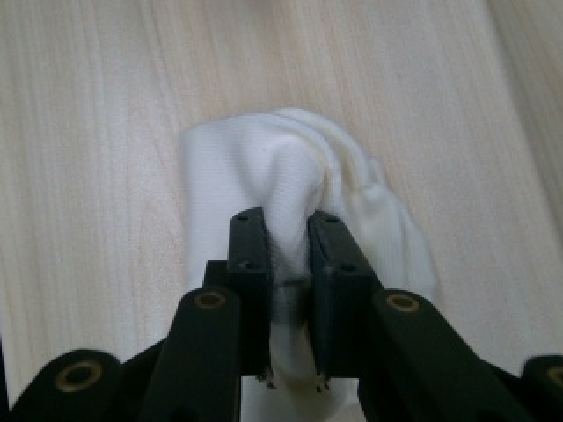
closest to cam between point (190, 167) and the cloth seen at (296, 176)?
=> The cloth seen at (296, 176)
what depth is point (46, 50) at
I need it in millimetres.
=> 152 mm
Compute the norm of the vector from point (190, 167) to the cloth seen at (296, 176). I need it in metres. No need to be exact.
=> 0.04 m
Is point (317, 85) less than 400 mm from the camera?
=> Yes
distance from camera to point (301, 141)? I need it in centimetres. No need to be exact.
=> 9 cm
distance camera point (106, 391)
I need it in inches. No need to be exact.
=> 2 in
